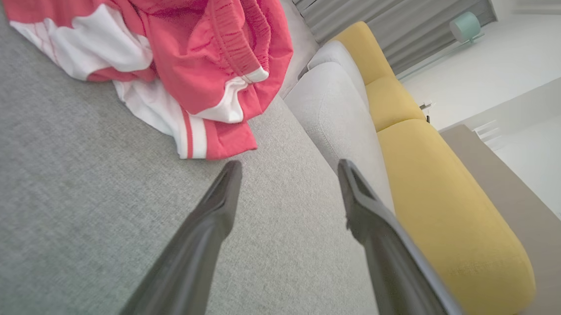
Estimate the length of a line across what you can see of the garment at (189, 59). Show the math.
True size ≈ 16.9 cm
Endpoints: (51, 59), (289, 59)
Apparent size = 289 − 51 = 238 px
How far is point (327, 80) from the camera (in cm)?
107.8
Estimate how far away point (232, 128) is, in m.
0.189
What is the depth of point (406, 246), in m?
0.065
